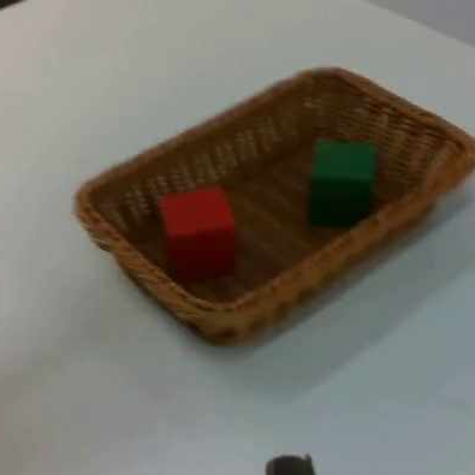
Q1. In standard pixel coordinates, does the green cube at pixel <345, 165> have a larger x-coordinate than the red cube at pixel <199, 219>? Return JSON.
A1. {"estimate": "yes"}

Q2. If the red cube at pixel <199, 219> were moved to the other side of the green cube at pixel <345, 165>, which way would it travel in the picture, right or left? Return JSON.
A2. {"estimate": "right"}

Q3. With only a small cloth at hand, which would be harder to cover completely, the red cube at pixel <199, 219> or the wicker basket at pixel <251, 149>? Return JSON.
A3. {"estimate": "the wicker basket"}

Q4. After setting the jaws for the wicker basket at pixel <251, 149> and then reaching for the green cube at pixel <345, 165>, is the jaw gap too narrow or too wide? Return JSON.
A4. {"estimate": "too wide"}

